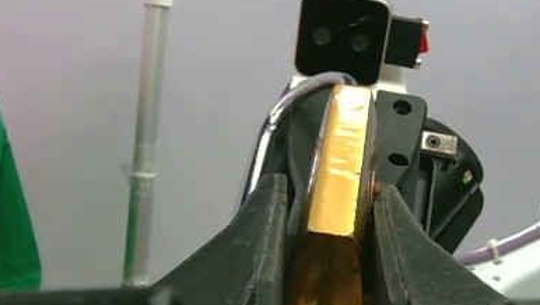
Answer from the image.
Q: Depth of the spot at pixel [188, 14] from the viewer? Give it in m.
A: approx. 0.712 m
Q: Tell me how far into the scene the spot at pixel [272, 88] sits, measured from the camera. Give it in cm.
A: approx. 72.5 cm
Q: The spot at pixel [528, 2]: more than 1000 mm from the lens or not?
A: no
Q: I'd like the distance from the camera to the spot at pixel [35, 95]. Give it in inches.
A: approx. 28.9 in
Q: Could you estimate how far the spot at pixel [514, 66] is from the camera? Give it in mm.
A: approx. 713 mm
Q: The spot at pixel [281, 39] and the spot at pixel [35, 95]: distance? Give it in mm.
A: approx. 293 mm
